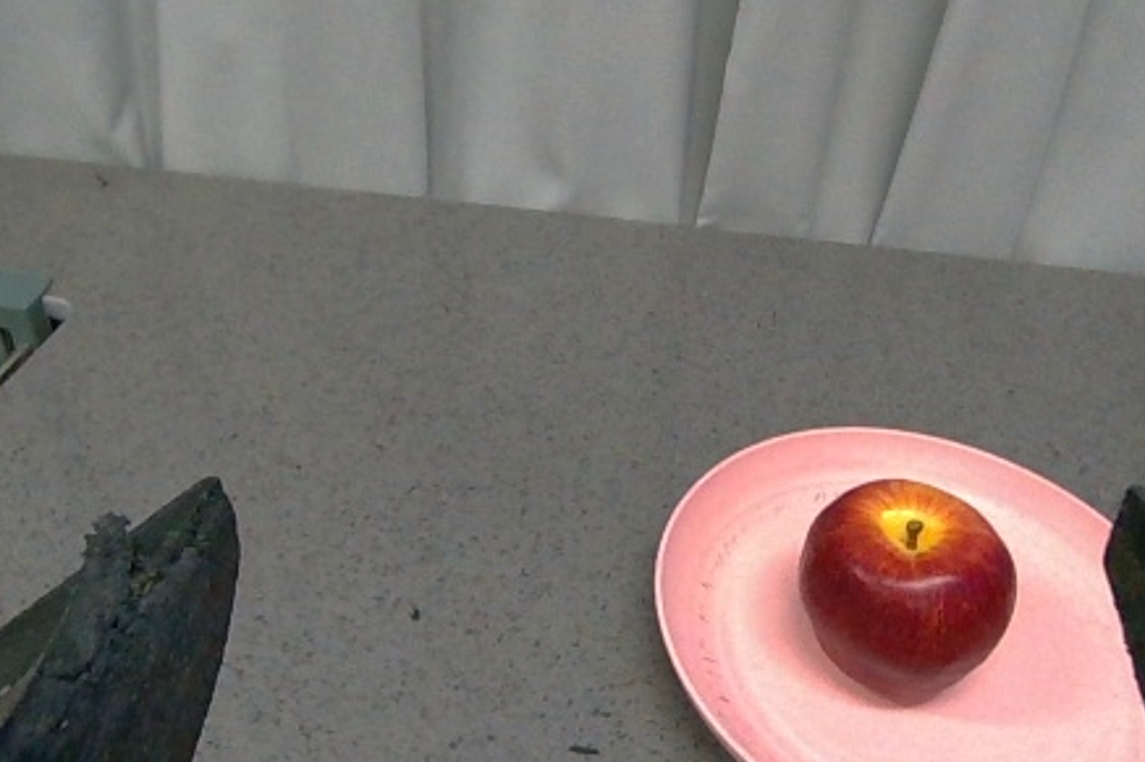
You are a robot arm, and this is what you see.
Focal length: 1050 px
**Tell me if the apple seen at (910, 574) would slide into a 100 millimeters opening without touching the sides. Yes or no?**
Yes.

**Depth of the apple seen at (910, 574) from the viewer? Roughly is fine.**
39 centimeters from the camera.

